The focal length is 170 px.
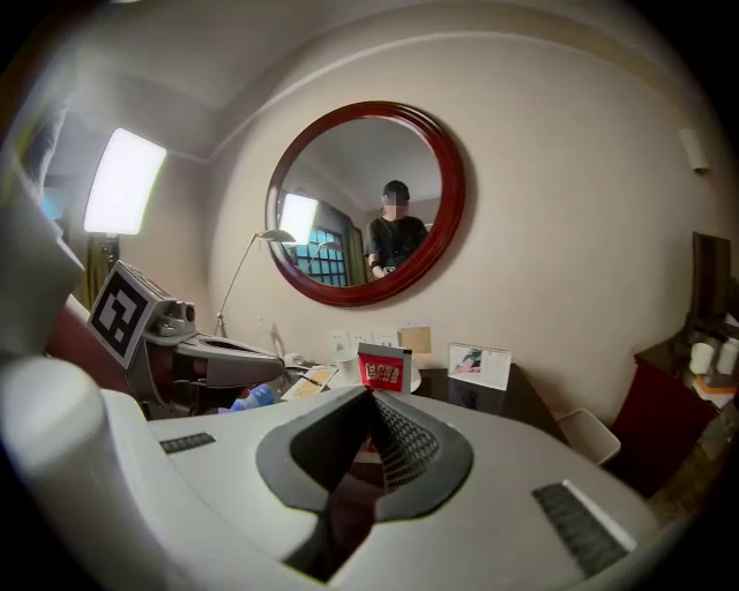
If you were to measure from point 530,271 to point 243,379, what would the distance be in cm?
65.8

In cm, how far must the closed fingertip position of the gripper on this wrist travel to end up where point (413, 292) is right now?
45.3

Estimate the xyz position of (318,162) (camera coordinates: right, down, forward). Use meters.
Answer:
(-0.207, -0.532, 0.566)

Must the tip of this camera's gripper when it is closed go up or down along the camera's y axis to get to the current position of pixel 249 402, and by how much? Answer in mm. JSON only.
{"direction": "down", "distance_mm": 213}

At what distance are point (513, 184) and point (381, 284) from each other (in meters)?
0.515

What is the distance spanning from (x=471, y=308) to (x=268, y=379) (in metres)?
0.523

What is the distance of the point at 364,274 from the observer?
56.5 centimetres

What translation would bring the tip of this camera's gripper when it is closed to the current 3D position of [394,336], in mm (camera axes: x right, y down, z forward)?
(86, 78, 466)

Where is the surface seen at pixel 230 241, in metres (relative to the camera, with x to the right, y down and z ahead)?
(-0.788, -0.314, 0.796)

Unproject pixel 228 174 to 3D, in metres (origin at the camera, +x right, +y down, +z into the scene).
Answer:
(-0.881, -0.759, 0.758)

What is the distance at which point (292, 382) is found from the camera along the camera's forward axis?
0.556 m

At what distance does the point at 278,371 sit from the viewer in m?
0.154

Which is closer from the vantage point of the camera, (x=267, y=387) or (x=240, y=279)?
(x=267, y=387)

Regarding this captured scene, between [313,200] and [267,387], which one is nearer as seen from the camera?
[267,387]

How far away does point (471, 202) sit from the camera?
0.431 metres

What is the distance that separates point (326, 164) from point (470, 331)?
0.779 meters

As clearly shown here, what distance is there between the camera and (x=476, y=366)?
0.414 meters

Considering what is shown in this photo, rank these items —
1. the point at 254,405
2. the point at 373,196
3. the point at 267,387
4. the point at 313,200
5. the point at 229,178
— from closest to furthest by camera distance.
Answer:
the point at 254,405
the point at 267,387
the point at 373,196
the point at 313,200
the point at 229,178

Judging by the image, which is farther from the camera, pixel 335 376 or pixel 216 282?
pixel 216 282

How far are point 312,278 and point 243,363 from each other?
1.745 feet

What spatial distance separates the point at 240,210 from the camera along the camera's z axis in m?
0.740

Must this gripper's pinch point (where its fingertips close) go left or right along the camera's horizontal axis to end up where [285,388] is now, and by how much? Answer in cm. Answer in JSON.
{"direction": "left", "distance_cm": 28.3}

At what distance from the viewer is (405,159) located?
46.5 centimetres

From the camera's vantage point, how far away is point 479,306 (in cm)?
46.9

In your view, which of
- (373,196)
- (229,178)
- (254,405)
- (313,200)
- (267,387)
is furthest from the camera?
(229,178)

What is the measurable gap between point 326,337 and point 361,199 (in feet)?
1.718

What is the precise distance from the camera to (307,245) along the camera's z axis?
0.624 meters
